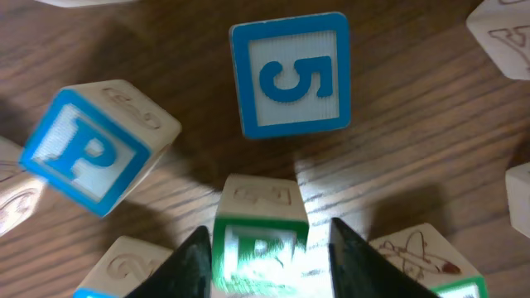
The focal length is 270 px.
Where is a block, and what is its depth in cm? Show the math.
Location: (291, 50)
Endpoints: (287, 18), (302, 133)
Apparent size = √((302 − 287)² + (133 − 18)²) = 116 px
Real size ≈ 3.0 cm
Depth = focal length × real size ÷ apparent size = 270 × 3.0 ÷ 116 = 7.0 cm
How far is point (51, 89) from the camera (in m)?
0.102
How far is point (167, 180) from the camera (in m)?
0.113
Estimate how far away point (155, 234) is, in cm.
12.1
